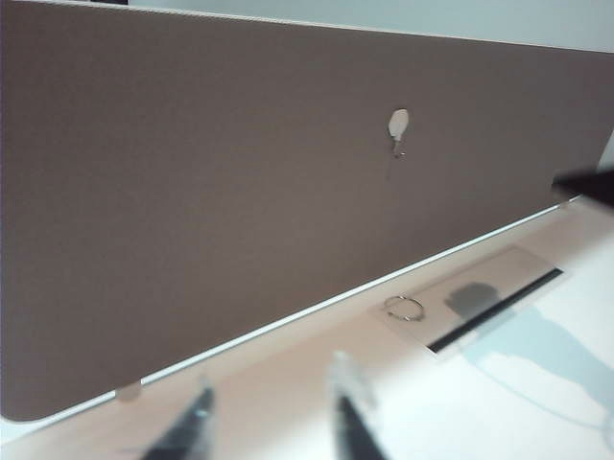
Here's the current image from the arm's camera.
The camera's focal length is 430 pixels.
The straight-line distance between the earring at (405, 307) and pixel (160, 366) is 33cm.
The segment joining pixel (11, 89) and the hook at (399, 125) has a length of 37cm.
From the look of it, the hook at (399, 125) is 50cm from the camera.
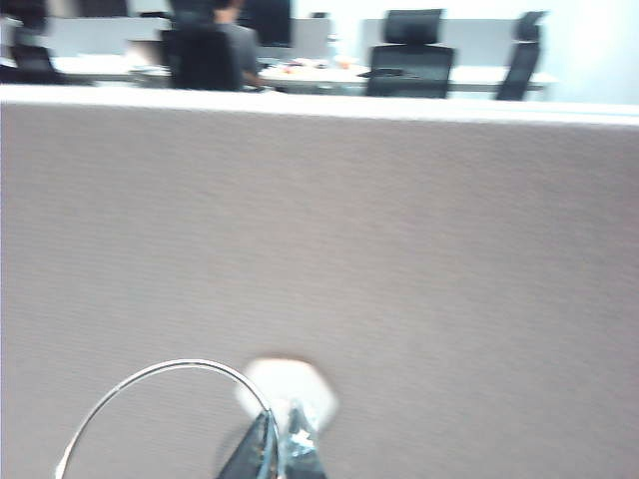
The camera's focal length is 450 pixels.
The straight-line distance between the earring at (151, 400) and pixel (606, 428) is 14cm.
The segment joining pixel (307, 81) and pixel (14, 164) has a length of 325cm.
From the look of it, the earring at (151, 400) is 16cm from the camera.
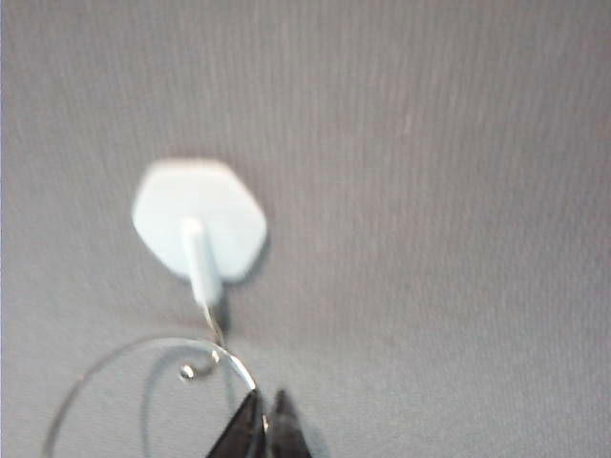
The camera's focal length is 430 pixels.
The straight-line distance between pixel (525, 354) and the hook at (198, 229) is 8cm.
The segment joining the earring at (143, 378) and the back panel at (430, 190) has a length of 10cm.
From the look of it, the earring at (143, 378) is 13cm from the camera.
